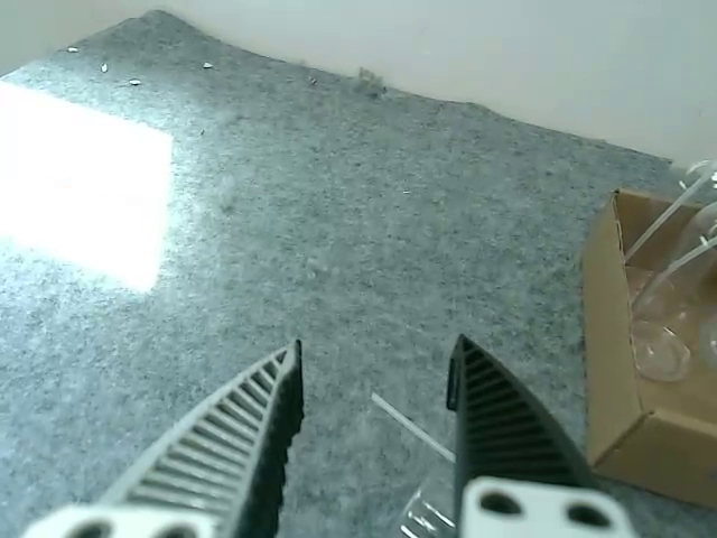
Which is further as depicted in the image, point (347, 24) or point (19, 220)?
point (347, 24)

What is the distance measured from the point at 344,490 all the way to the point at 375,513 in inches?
0.56

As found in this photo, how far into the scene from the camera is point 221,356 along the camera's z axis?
8.92 inches

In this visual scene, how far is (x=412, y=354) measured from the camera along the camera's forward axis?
0.757 ft

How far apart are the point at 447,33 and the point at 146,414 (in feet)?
1.02

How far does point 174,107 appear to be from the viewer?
355 mm

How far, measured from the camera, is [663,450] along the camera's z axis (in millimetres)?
187

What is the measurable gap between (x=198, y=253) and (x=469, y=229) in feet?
0.49

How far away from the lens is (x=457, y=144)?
339 mm

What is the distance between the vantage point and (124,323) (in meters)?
0.24

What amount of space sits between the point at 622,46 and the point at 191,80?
306mm

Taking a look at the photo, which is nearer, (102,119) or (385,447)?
(385,447)

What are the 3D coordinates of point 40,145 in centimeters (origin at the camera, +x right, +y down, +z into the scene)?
(-19.8, -8.0, 31.7)

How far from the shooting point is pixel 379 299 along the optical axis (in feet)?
0.82

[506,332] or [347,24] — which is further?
[347,24]

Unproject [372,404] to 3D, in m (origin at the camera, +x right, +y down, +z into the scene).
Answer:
(0.007, 0.056, 0.214)

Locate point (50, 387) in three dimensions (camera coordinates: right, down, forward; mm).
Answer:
(-129, 49, 214)

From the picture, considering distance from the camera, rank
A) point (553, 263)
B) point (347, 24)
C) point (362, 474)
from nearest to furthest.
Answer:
1. point (362, 474)
2. point (553, 263)
3. point (347, 24)

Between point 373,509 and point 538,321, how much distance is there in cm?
11.8

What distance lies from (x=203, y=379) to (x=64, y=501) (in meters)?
0.07

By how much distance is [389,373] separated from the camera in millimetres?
224

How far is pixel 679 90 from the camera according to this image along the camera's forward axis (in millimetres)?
353

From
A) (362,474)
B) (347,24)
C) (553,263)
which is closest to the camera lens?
(362,474)
